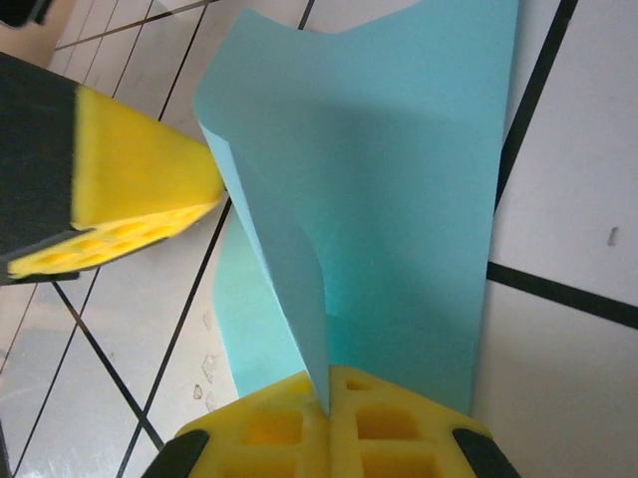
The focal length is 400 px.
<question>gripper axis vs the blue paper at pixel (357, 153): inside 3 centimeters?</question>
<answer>no</answer>
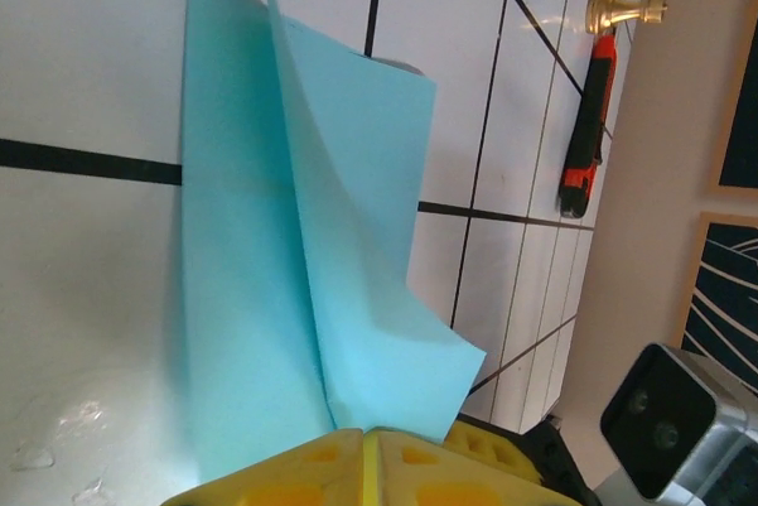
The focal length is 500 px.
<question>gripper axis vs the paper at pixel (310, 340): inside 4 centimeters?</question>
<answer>yes</answer>
